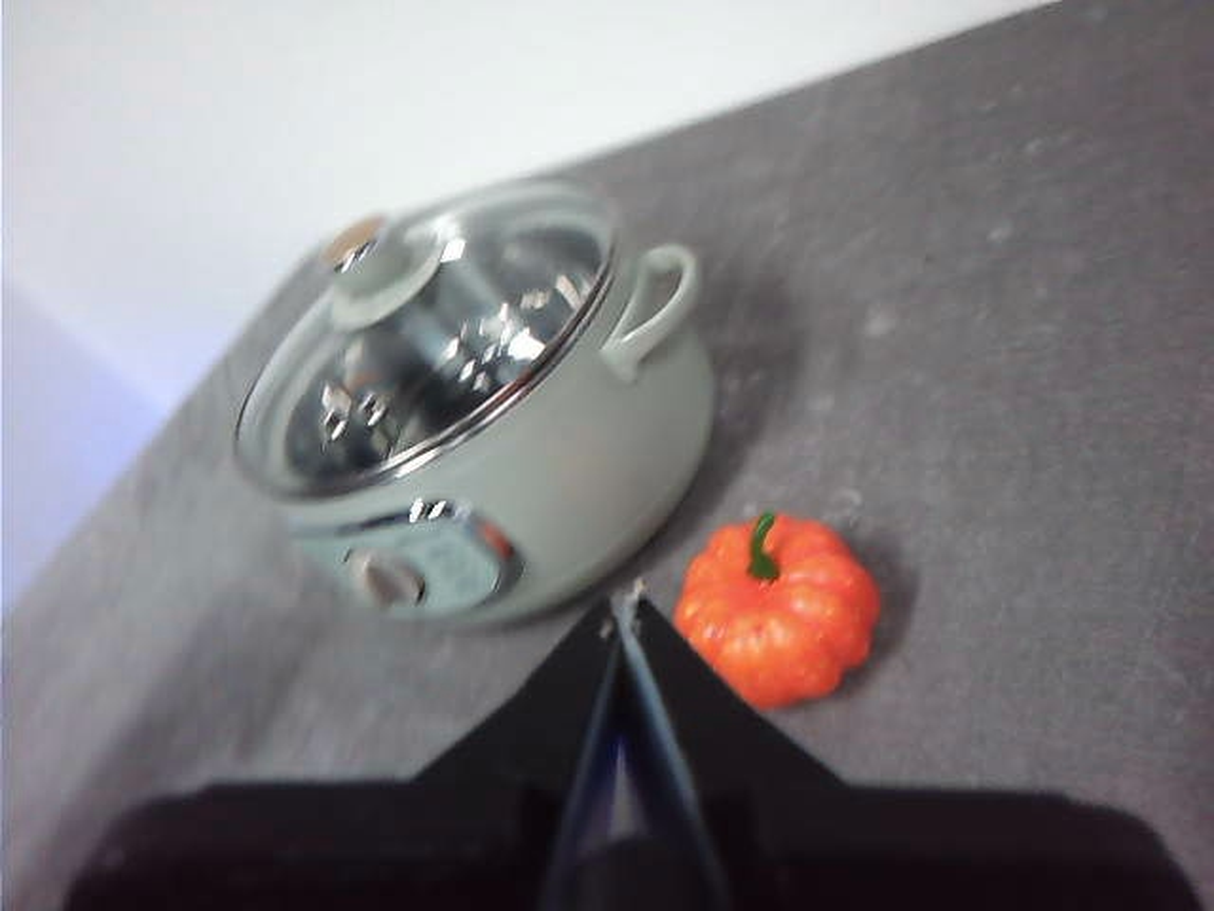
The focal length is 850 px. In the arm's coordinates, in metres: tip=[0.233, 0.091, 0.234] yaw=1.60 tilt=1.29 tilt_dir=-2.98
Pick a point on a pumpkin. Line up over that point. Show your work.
Pumpkin: at (776, 606)
Going straight down, the gripper lands: below the picture
Gap right in the picture ~ -0.009 m
Gap up in the picture ~ 0.135 m
Picture right, in the arm's axes = (cos(yaw), sin(yaw)) = (cos(1.60), sin(1.60)) = (-0.029, 1.000)
Picture up, in the arm's axes = (-sin(yaw), cos(yaw)) = (-1.000, -0.029)
Move = gap right * picture right + gap up * picture up = -0.009 * (-0.029, 1.000) + 0.135 * (-1.000, -0.029) = (-0.135, -0.013) m
Target = tip + move = (0.233, 0.091) + (-0.135, -0.013) = (0.098, 0.078) m
Length of the move = sqrt((-0.135)**2 + (-0.013)**2) = 0.136 m
Lined up before the move (within 0.02 m)? 0.136 >= 0.02, so no
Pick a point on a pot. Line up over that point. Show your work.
Pot: at (482, 445)
Going straight down, the gripper lands: below the picture
Gap right in the picture ~ -0.107 m
Gap up in the picture ~ 0.201 m
Picture right, in the arm's axes = (cos(yaw), sin(yaw)) = (cos(1.60), sin(1.60)) = (-0.029, 1.000)
Picture up, in the arm's axes = (-sin(yaw), cos(yaw)) = (-1.000, -0.029)
Move = gap right * picture right + gap up * picture up = -0.107 * (-0.029, 1.000) + 0.201 * (-1.000, -0.029) = (-0.198, -0.113) m
Target = tip + move = (0.233, 0.091) + (-0.198, -0.113) = (0.035, -0.022) m
Length of the move = sqrt((-0.198)**2 + (-0.113)**2) = 0.228 m
Lined up before the move (within 0.02 m)? 0.228 >= 0.02, so no
